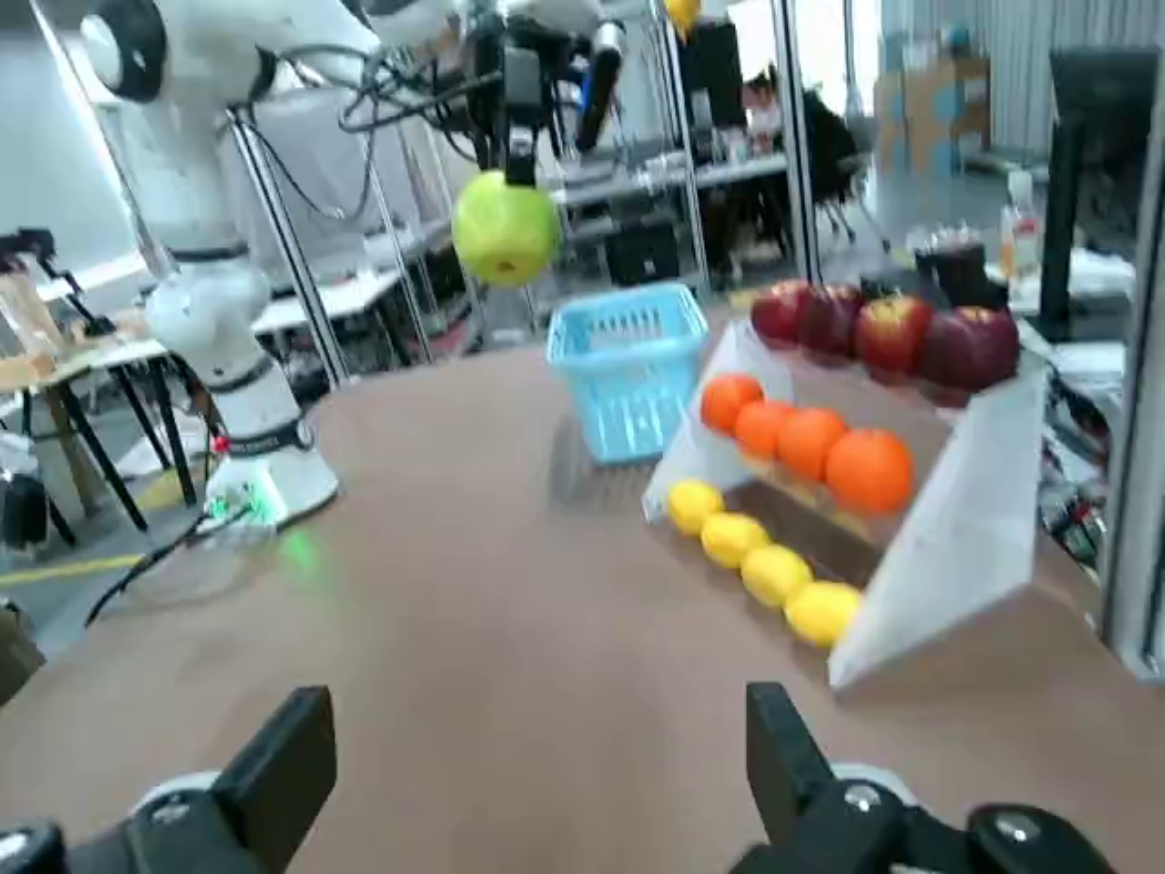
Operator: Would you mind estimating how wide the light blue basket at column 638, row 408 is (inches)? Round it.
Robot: around 7 in
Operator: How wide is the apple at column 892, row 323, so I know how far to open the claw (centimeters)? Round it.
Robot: around 6 cm
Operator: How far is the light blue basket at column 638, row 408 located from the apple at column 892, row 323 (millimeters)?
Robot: around 437 mm
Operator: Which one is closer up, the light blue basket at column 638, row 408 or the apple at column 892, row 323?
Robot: the apple
